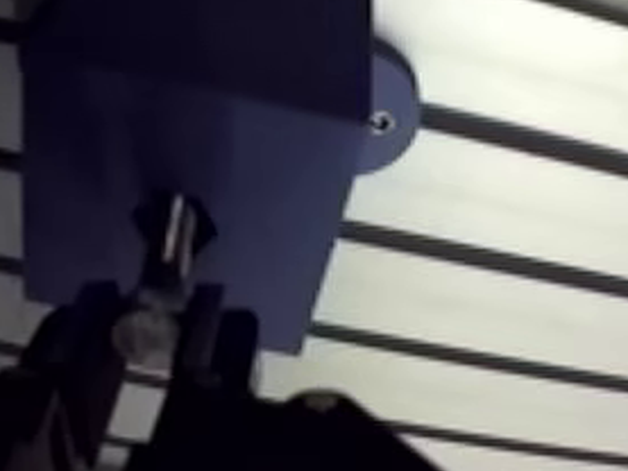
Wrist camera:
Query: What depth does the camera see the point at column 354, row 89 at? Answer in centimetres.
Result: Approximately 18.7 centimeters
Query: Say which is nearer to the lens: the point at column 116, row 377 or the point at column 459, row 139.
Result: The point at column 116, row 377
Query: Distance to the point at column 572, row 209 exceeds distance to the point at column 336, row 182 by how much? Answer in centimetres.
Result: Approximately 8.8 centimeters
Query: What's nearer the camera in this picture, the point at column 622, row 349 or the point at column 168, row 180?
Result: The point at column 168, row 180
Query: Find the real distance, not the image one, between the point at column 459, row 139 and the point at column 354, row 89. Answer in centimetres.
Result: Approximately 8.3 centimeters
Query: need distance the point at column 168, row 180 to the point at column 572, row 209
Answer in centimetres.
Result: Approximately 14.4 centimeters
Query: For the log: distance between the point at column 622, row 349 and the point at column 116, row 377? Answer in centimetres.
Result: Approximately 21.9 centimeters
